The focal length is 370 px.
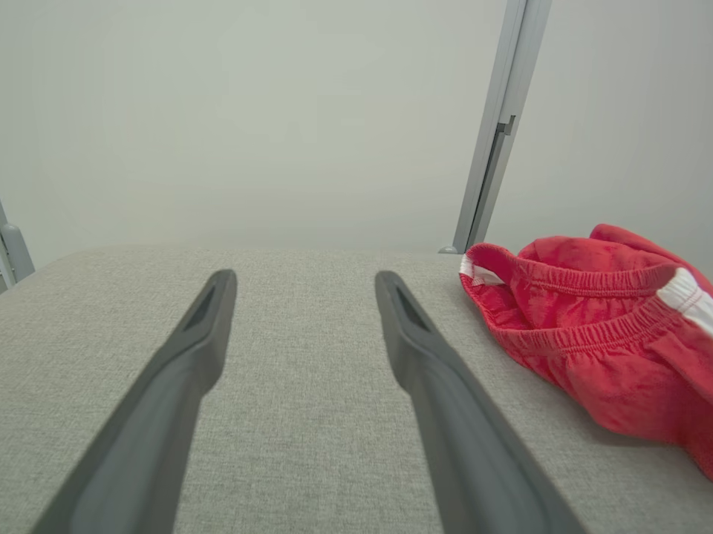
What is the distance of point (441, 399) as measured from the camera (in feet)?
0.227

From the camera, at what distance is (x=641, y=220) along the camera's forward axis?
30.86 inches

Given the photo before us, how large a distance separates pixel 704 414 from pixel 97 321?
0.427 meters

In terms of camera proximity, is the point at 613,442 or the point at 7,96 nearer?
the point at 613,442

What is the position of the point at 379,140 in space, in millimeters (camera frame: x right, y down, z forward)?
(43, -237, 683)

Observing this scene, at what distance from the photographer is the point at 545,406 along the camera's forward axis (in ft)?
0.853

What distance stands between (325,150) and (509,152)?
0.345 metres

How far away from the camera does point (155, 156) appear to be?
0.677 m

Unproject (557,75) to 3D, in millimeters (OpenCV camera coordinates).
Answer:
(342, -329, 641)

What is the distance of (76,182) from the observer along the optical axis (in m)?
0.695

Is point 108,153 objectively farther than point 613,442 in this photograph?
Yes

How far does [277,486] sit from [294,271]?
236mm

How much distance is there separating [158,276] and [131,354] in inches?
5.07

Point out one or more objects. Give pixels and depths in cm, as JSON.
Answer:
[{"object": "elastic waistband", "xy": [584, 335], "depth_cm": 24.0}]

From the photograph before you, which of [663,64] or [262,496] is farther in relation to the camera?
[663,64]

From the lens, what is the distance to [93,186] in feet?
2.300

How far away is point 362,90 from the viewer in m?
0.638

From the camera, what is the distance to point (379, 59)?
61.4 cm
